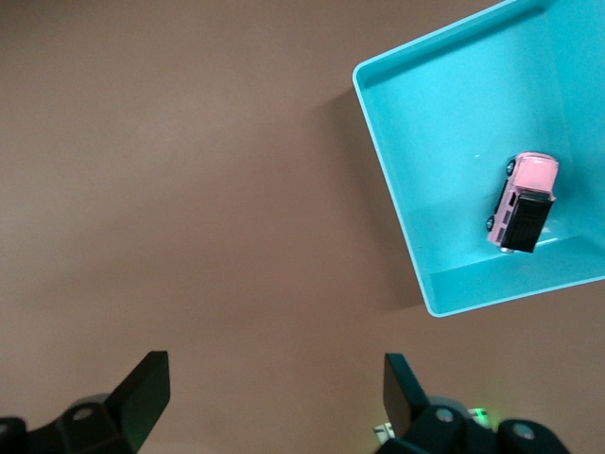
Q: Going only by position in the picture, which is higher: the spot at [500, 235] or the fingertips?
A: The spot at [500, 235] is higher in the picture.
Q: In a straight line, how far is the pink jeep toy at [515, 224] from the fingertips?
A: Something like 396 millimetres.
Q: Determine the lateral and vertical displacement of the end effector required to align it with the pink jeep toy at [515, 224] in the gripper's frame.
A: The gripper should go 273 millimetres right and 31 millimetres up.
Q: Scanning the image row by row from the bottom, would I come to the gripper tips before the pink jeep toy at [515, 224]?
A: Yes.
